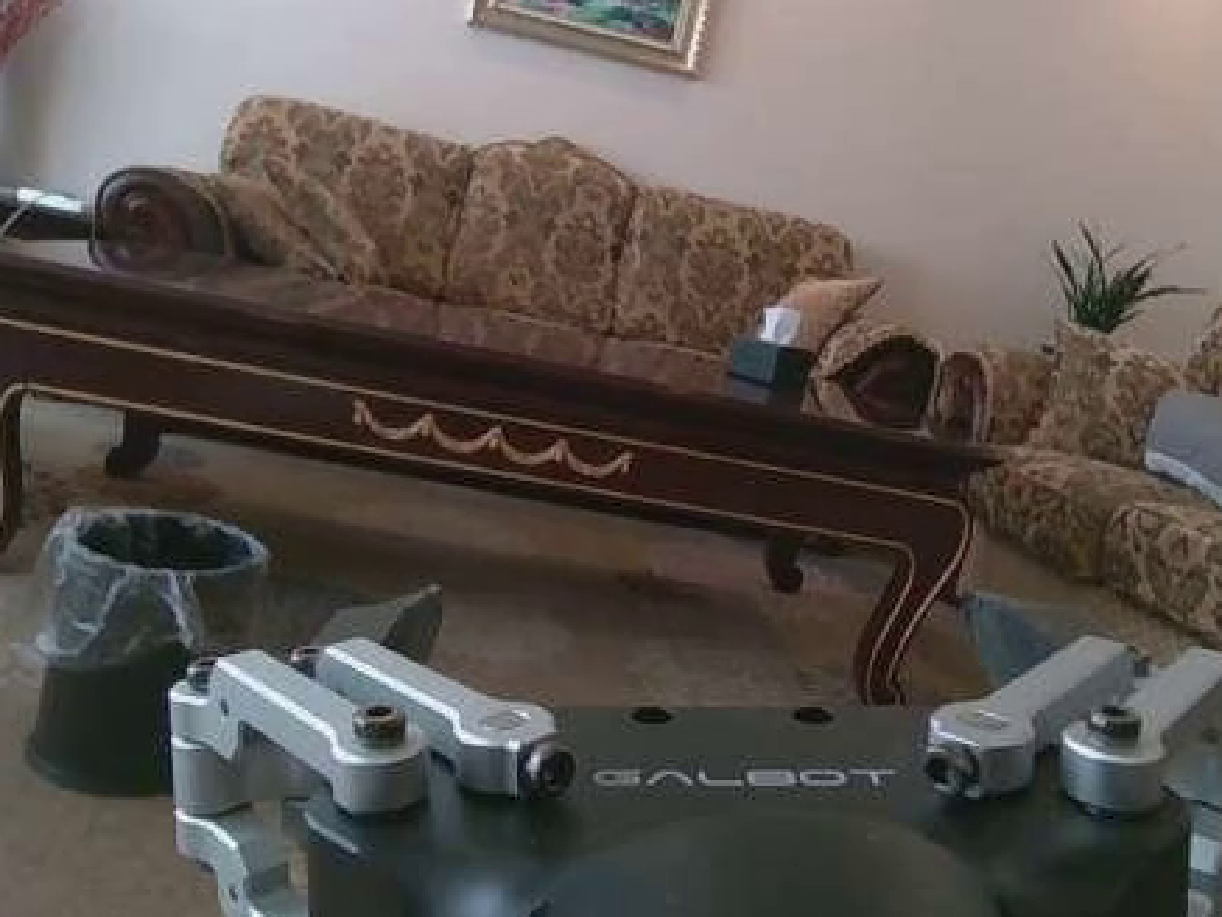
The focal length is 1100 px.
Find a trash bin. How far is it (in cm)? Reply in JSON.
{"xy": [152, 591], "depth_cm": 116.0}
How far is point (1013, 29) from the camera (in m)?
3.88
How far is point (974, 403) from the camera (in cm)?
281.3
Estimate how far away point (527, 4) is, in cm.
366.5
